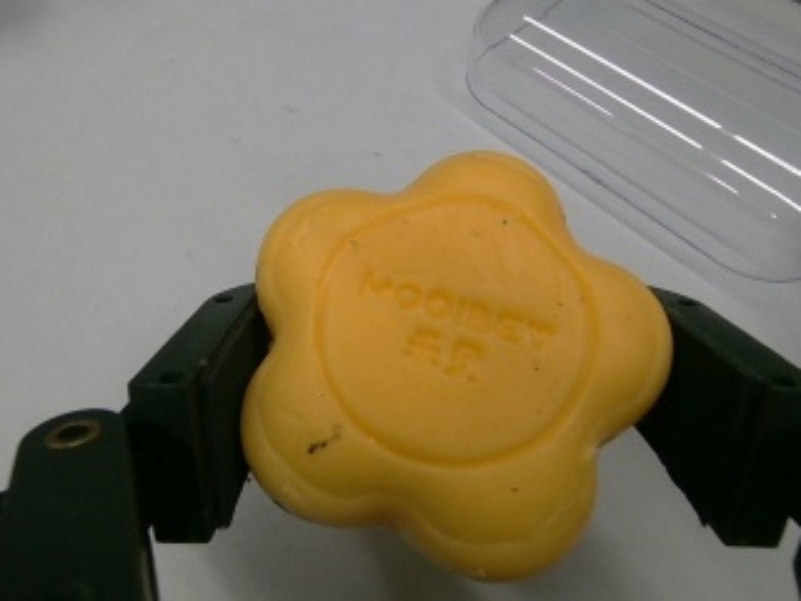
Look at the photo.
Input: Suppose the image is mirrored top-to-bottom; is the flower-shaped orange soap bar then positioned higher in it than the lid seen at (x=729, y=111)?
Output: yes
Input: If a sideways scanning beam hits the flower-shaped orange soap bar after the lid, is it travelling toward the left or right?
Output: left
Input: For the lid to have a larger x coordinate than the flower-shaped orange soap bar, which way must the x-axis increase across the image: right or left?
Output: right
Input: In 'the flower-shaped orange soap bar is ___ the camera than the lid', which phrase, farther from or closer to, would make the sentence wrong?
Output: farther from
